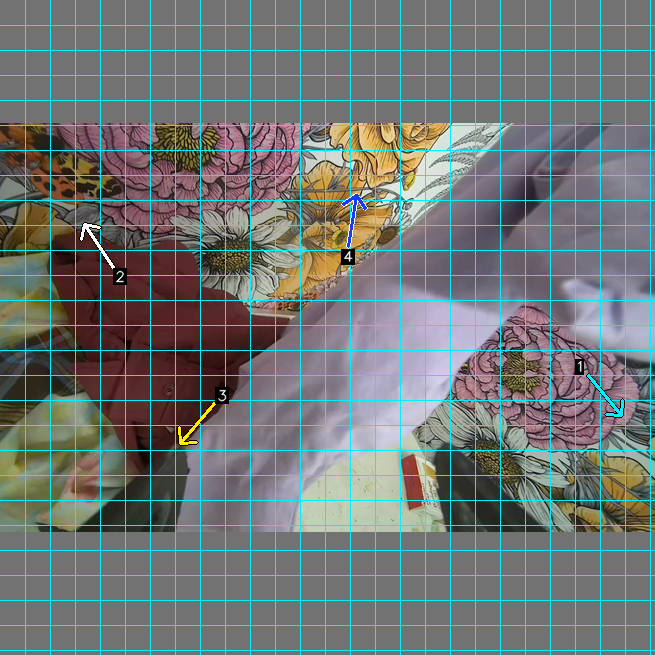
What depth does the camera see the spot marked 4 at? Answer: 549mm
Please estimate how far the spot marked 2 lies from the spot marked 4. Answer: 473mm
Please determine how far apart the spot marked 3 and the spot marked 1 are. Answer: 806mm
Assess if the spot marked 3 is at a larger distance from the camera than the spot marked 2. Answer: nope
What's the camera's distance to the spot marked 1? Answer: 588mm
